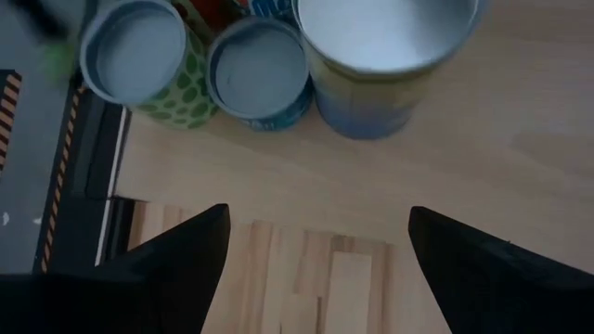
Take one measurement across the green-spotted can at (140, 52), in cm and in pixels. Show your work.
Physical size ≈ 7.1 cm
Opposite edges: (86, 32), (205, 78)
Size in pixels = sqrt((205 - 86)^2 + (78 - 32)^2) = 128 px
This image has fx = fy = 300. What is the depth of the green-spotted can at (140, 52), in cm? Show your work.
Depth = focal length * physical size / size in pixels = 300 * 7.1 / 128 = 16.6 cm
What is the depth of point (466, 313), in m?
0.08
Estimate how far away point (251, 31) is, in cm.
18.7
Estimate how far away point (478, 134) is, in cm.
18.6
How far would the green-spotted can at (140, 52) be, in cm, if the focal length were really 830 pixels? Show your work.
Depth = focal length * physical size / size in pixels = 830 * 7.1 / 128 = 46.0 cm
